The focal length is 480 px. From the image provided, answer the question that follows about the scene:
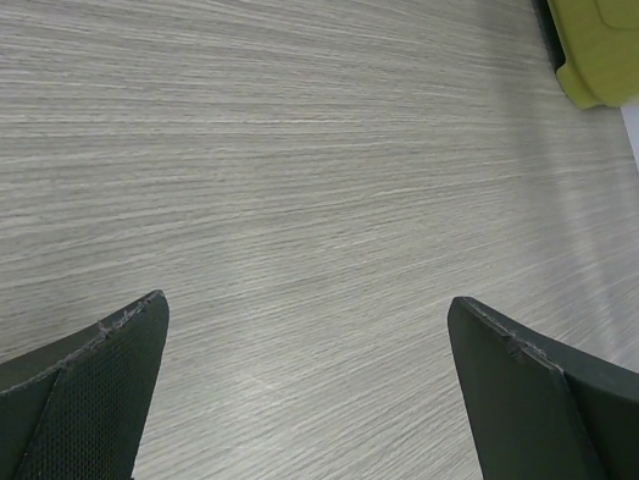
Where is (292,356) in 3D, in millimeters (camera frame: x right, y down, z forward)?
(-15, 63, 260)

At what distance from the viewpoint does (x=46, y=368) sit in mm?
87

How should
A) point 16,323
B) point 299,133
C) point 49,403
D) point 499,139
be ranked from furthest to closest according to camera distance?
point 499,139 → point 299,133 → point 16,323 → point 49,403

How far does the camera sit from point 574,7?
509mm

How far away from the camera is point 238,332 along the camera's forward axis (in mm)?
244

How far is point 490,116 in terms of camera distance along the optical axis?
43.9 cm

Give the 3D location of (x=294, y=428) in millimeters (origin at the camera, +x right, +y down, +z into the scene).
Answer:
(-13, 99, 251)

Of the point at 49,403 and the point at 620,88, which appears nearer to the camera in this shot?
the point at 49,403

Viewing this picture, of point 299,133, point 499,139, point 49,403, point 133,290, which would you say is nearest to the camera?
point 49,403

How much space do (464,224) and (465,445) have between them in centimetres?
16.4

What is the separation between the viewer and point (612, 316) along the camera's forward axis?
1.680ft

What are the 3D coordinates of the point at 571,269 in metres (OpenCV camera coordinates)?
(0.252, 0.029, 0.474)

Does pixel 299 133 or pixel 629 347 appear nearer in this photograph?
pixel 299 133

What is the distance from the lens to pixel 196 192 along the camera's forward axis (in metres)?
0.25

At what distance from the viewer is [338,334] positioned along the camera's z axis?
0.924 ft

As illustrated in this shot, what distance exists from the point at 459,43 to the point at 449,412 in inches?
12.41

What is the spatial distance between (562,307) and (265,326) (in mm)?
325

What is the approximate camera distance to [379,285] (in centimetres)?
31.1

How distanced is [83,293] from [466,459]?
0.27 meters

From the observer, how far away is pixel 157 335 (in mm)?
139

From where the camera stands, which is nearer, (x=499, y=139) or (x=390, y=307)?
(x=390, y=307)

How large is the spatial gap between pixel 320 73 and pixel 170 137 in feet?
0.39

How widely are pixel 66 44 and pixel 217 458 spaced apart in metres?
0.20
